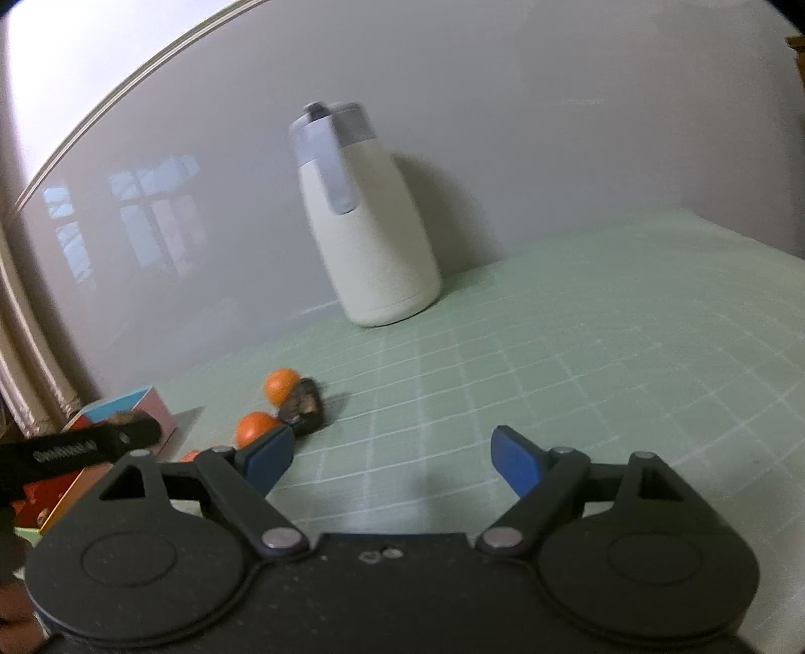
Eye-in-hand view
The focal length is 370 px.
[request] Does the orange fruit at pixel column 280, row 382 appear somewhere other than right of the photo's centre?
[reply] yes
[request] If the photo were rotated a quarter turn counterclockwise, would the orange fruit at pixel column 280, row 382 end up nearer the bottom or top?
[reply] bottom
